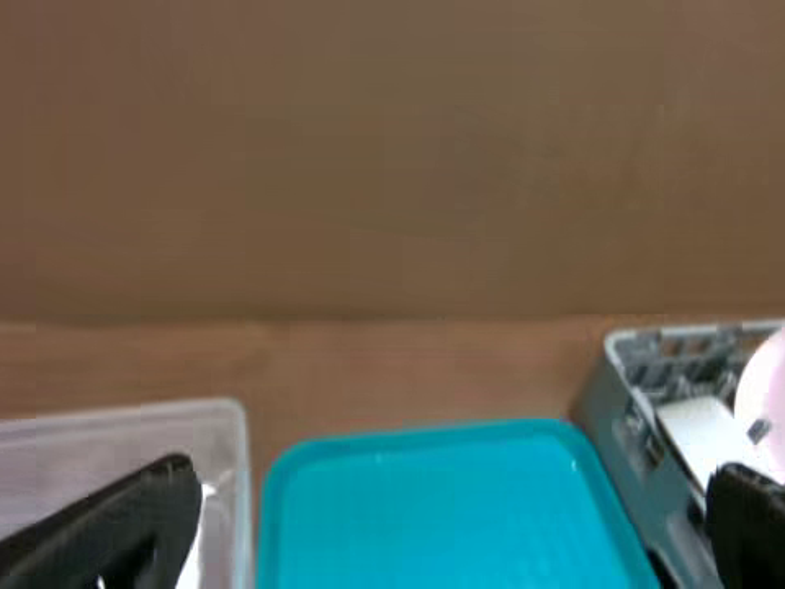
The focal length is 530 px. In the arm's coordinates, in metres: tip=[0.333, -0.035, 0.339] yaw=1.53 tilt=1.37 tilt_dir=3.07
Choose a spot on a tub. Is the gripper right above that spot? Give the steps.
Tub: pixel (79, 450)
Spot straight below the gripper: below the image
Error right in the image ≈ -0.239 m
Error up in the image ≈ 0.178 m
Image right, in the arm's axes = (cos(yaw), sin(yaw)) = (cos(1.53), sin(1.53)) = (0.041, 0.999)
Image up, in the arm's axes = (-sin(yaw), cos(yaw)) = (-0.999, 0.041)
Move = error right × image right + error up × image up = -0.239 × (0.041, 0.999) + 0.178 × (-0.999, 0.041) = (-0.188, -0.231) m
Goal = tip + move = (0.333, -0.035) + (-0.188, -0.231) = (0.145, -0.266) m
Length of the move = √((-0.188)² + (-0.231)²) = 0.298 m
Lined up (within 0.02 m)? 0.298 ≥ 0.02, so no
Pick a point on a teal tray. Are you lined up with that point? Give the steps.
Teal tray: pixel (439, 508)
Spot straight below the gripper: below the image
Error right in the image ≈ 0.030 m
Error up in the image ≈ 0.197 m
Image right, in the arm's axes = (cos(yaw), sin(yaw)) = (cos(1.53), sin(1.53)) = (0.041, 0.999)
Image up, in the arm's axes = (-sin(yaw), cos(yaw)) = (-0.999, 0.041)
Move = error right × image right + error up × image up = 0.030 × (0.041, 0.999) + 0.197 × (-0.999, 0.041) = (-0.196, 0.038) m
Goal = tip + move = (0.333, -0.035) + (-0.196, 0.038) = (0.137, 0.003) m
Length of the move = √((-0.196)² + 0.038²) = 0.200 m
Lined up (within 0.02 m)? 0.200 ≥ 0.02, so no
